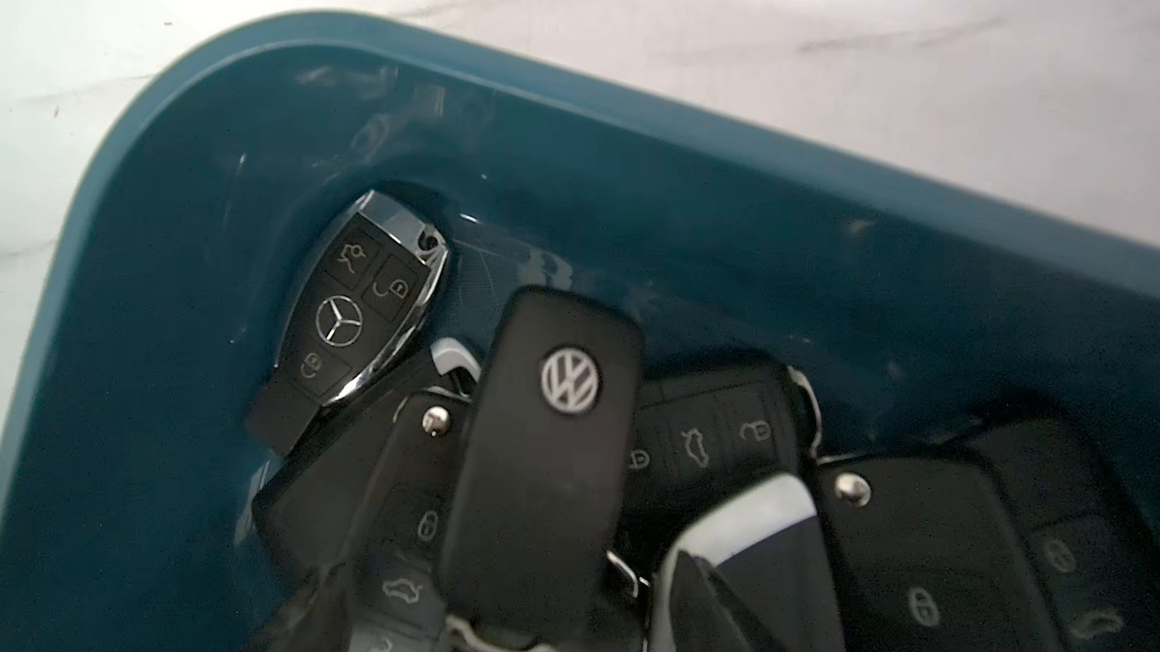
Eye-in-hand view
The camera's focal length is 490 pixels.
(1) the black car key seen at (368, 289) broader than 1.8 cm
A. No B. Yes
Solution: B. Yes
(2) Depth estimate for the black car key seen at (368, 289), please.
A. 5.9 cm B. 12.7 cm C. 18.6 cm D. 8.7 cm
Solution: B. 12.7 cm
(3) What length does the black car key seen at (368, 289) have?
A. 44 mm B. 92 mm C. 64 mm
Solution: C. 64 mm
